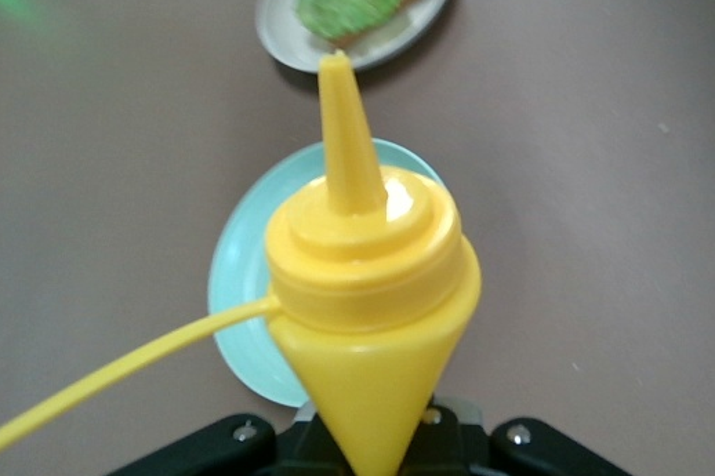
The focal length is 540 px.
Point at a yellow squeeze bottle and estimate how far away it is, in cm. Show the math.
Position in the image: (373, 264)
Edge pixels: (266, 253), (469, 318)
Apparent size = √((469 − 266)² + (318 − 253)²) = 213 px
True size ≈ 4.1 cm
Depth = focal length × true size / apparent size = 540 × 4.1 / 213 = 10.4 cm
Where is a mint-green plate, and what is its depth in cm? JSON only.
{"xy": [238, 273], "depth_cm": 41.1}
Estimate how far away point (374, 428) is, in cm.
10.3
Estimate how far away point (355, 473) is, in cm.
10.8
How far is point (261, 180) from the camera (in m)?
0.465
